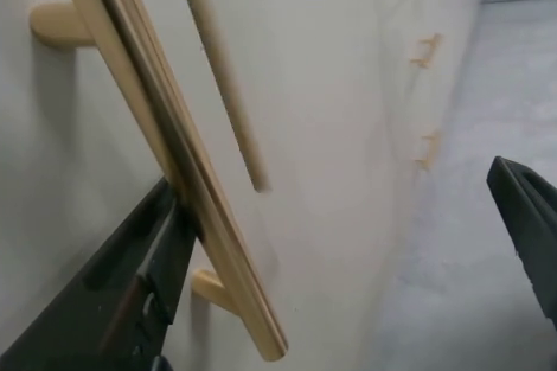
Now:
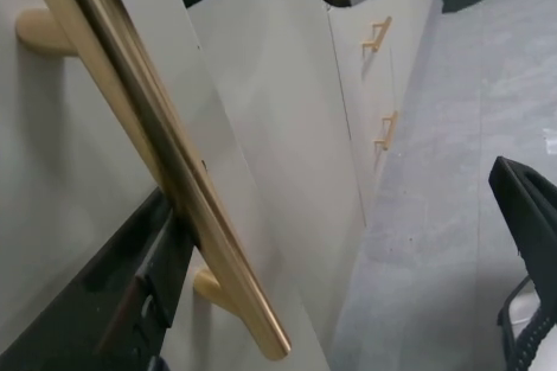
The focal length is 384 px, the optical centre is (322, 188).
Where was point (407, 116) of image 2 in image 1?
[443, 135]
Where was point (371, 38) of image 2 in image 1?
[419, 54]
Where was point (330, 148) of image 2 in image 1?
[375, 166]
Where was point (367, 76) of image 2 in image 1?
[413, 92]
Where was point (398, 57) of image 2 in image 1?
[441, 74]
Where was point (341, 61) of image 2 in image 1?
[391, 76]
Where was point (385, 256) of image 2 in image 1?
[417, 280]
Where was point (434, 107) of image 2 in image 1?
[472, 127]
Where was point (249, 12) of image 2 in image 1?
[313, 22]
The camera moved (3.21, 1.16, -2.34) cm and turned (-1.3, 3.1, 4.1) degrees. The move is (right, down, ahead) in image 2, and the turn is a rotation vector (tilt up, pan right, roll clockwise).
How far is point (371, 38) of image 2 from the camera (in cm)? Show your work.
In image 1: (419, 54)
Lens distortion: small
Corrected for the turn = (419, 54) rotated by (1.3, -3.1, -4.1) degrees = (388, 40)
Disparity in x = 388 - 371 = 17 px
Pixels from centre = 388 - 322 = 66 px
Depth = (focal length × move right - pixels from centre × move ahead) / disparity = (384 × 3.21 - 66 × (-2.34)) / 17 = (1232.64 - (-154.44)) / 17 = 1387.08 / 17 = 81.6 cm
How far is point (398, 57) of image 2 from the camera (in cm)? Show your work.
In image 1: (441, 74)
Lens distortion: small
Corrected for the turn = (441, 74) rotated by (1.3, -3.1, -4.1) degrees = (411, 59)
Disparity in x = 411 - 398 = 13 px
Pixels from centre = 411 - 322 = 89 px
Depth = (focal length × move right - pixels from centre × move ahead) / disparity = (384 × 3.21 - 89 × (-2.34)) / 13 = (1232.64 - (-208.26)) / 13 = 1440.9 / 13 = 110.8 cm
